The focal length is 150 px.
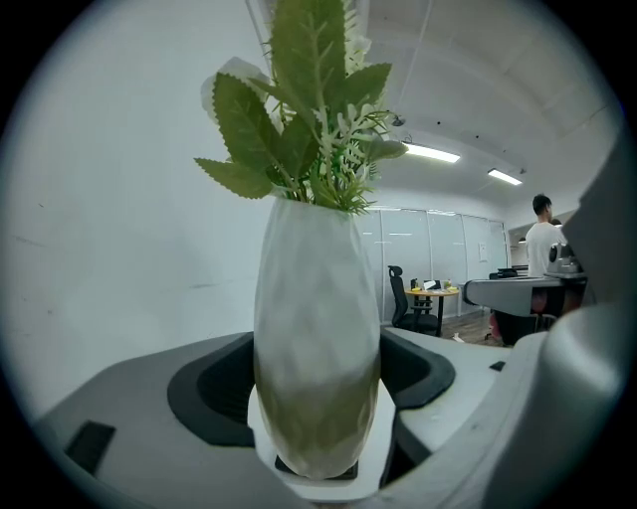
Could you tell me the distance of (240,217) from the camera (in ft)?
1.726

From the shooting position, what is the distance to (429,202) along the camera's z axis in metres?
3.300

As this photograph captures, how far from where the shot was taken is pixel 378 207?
3370 mm

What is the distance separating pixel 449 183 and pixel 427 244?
82.24 inches

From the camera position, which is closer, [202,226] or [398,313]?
[202,226]

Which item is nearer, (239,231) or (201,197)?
(201,197)

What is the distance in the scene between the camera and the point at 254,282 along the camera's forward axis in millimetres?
639

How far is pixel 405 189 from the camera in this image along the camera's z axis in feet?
11.006

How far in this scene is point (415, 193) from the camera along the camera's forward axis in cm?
333.2

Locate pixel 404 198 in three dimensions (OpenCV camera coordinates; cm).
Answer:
(213.8, -142.1, 334.5)

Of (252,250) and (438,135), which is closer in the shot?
(252,250)

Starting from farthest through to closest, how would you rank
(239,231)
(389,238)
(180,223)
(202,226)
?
1. (389,238)
2. (239,231)
3. (202,226)
4. (180,223)

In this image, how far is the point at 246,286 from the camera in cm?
56.9

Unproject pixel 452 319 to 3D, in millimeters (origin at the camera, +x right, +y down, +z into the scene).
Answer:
(3325, 1626, 2852)

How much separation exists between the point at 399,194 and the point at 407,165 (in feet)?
3.087

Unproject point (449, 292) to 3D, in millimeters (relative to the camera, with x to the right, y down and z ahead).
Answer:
(2342, 686, 2167)

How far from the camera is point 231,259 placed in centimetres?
47.5

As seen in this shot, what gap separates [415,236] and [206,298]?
396.7 cm

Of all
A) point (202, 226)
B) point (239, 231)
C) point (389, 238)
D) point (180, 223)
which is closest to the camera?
point (180, 223)

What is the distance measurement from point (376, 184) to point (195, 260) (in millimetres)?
3973

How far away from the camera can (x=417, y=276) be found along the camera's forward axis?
3162 mm

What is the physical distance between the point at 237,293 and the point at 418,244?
3857mm

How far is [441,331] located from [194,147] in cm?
393.2
